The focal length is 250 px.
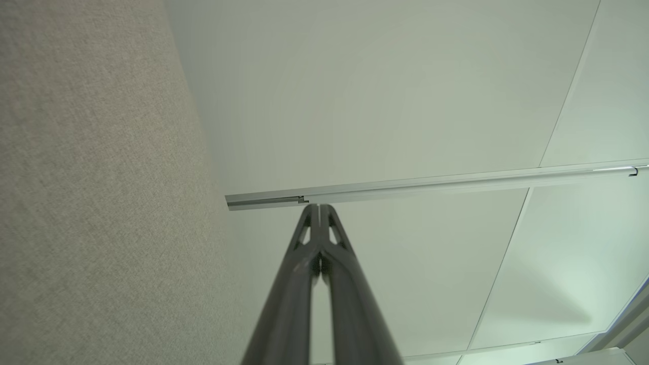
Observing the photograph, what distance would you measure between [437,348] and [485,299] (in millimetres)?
375

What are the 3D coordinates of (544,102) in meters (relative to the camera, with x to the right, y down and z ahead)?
(0.526, -0.175, 0.575)

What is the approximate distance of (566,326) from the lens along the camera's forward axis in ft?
3.52

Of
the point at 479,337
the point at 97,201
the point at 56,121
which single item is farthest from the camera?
the point at 479,337

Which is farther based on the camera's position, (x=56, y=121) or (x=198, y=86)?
(x=198, y=86)

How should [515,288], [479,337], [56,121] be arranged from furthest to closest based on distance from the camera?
[479,337] > [515,288] > [56,121]

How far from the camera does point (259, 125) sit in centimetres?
61.2

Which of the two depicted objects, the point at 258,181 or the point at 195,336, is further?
the point at 258,181

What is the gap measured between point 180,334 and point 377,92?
55.0 centimetres

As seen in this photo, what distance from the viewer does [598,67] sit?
537 millimetres

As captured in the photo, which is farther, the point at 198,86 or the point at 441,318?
the point at 441,318

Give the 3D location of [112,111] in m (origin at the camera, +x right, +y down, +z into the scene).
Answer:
(-0.161, -0.049, 0.187)

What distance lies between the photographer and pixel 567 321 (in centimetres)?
105.4

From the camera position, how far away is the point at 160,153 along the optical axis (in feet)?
0.79

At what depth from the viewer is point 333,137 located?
626 mm

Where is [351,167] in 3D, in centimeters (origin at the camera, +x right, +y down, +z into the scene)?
(7.5, -2.4, 66.5)

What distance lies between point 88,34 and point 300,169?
519 mm

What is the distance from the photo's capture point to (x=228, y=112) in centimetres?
59.6

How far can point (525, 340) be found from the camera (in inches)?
44.08

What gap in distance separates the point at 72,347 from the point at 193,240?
0.498 feet

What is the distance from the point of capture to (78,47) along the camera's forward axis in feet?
0.52

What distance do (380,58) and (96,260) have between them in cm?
56.2

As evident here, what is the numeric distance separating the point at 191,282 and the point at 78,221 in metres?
0.15
